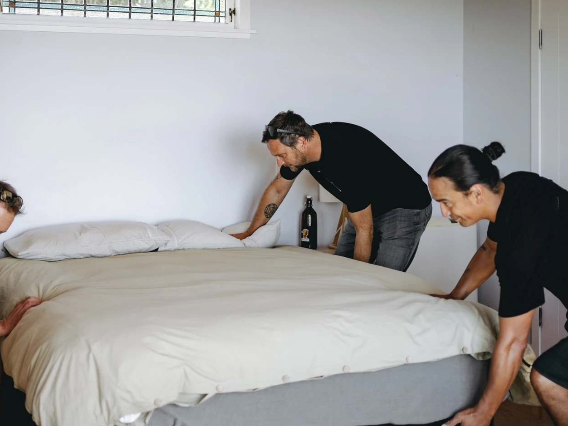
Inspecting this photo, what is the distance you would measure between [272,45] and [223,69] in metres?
0.35

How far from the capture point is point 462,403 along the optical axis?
2.12m

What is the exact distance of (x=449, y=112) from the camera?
4.60m

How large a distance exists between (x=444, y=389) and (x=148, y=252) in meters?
1.73

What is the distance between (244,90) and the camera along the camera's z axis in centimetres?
402

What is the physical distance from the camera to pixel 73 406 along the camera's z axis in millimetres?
1626

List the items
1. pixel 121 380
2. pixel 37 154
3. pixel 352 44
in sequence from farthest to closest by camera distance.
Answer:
pixel 352 44 > pixel 37 154 > pixel 121 380

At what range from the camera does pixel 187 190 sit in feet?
12.9

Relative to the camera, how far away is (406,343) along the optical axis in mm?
2009

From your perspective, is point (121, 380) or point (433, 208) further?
point (433, 208)

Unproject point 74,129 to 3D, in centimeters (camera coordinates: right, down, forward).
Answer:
(-115, -46, 368)

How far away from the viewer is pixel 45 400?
1626mm

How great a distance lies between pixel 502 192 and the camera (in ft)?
6.76

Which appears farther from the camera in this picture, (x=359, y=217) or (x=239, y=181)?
(x=239, y=181)

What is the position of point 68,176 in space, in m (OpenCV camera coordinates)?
(-1.19, -0.20, 3.67)

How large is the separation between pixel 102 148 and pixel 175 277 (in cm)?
147

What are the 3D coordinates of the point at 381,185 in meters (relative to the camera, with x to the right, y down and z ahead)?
(0.44, -0.12, 3.11)

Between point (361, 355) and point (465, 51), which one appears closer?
point (361, 355)

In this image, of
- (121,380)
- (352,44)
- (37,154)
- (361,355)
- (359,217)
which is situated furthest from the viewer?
(352,44)

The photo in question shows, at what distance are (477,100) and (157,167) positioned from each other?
2122 millimetres

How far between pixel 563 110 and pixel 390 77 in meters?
1.07

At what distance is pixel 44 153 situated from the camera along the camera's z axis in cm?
362

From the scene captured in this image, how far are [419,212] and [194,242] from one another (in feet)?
3.67
